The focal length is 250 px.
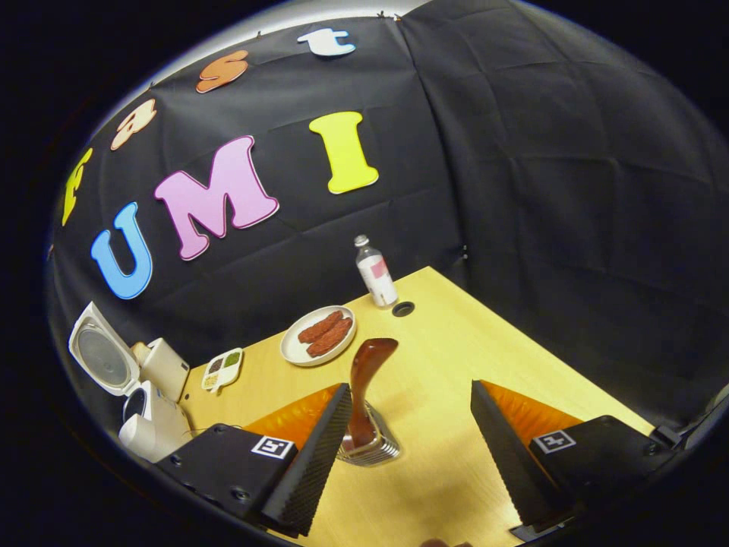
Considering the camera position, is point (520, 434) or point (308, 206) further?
point (308, 206)

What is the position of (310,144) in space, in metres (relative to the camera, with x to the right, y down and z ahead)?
(-0.182, -0.436, 0.634)

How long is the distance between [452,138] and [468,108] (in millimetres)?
149

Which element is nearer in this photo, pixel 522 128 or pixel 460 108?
pixel 522 128

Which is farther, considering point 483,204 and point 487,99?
point 483,204

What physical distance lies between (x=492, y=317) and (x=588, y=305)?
0.464 m

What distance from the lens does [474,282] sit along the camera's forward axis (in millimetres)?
943

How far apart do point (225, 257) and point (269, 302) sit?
0.694 feet

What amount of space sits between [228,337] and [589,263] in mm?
1168

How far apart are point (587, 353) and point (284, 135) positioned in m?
1.293

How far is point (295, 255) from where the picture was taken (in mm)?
719

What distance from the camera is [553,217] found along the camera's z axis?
1.750ft

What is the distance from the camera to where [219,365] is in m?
0.581

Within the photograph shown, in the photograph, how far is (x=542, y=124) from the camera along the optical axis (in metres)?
0.414

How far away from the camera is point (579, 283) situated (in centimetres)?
52.5

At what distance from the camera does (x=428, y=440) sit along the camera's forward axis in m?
0.233

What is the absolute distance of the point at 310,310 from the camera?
0.779 metres

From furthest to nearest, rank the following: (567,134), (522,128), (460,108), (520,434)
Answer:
(460,108) → (522,128) → (567,134) → (520,434)

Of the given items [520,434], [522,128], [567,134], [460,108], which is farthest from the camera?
[460,108]

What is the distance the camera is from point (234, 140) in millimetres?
555

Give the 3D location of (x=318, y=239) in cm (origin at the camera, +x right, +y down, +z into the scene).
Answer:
(-14.1, -11.5, 72.8)

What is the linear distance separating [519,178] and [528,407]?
2.444 ft

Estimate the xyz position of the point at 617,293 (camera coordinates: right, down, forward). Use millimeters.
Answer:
(704, 61, 405)
